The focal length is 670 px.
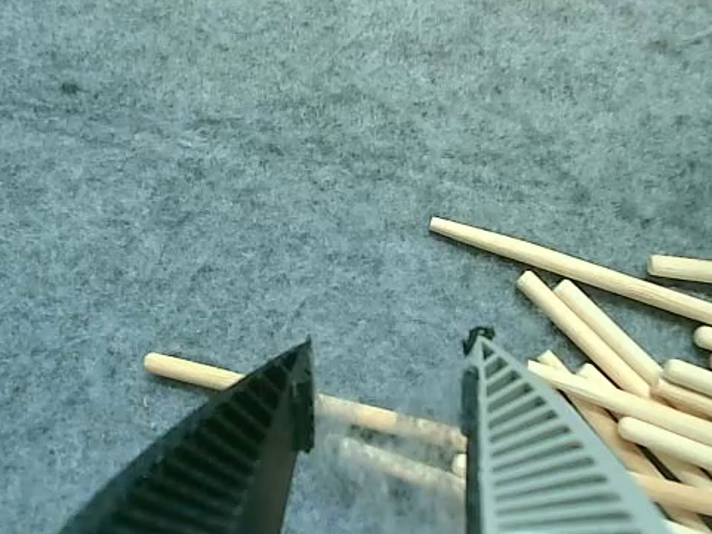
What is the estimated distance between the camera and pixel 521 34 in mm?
194

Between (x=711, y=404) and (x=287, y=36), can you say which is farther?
(x=287, y=36)

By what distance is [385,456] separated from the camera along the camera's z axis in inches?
6.88

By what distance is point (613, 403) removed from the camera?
0.550 feet

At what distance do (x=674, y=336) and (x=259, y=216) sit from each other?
11.6 cm

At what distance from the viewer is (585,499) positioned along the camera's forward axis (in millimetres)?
88

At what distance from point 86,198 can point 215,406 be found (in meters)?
0.11

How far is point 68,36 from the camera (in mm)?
199

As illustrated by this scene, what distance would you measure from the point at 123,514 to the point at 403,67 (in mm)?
148

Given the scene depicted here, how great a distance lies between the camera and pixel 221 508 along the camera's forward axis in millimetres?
90

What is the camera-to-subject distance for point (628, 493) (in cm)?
8.8

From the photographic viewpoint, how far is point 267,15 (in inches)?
7.81

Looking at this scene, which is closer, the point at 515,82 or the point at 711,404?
the point at 711,404

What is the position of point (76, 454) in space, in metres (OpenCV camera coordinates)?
(-0.076, 0.051, 0.181)

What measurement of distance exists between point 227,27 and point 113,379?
0.11 meters

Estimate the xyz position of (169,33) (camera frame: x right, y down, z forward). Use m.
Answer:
(-0.056, -0.070, 0.198)

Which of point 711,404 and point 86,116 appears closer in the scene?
point 711,404

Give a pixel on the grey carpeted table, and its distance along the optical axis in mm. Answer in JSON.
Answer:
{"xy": [160, 86], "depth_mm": 196}
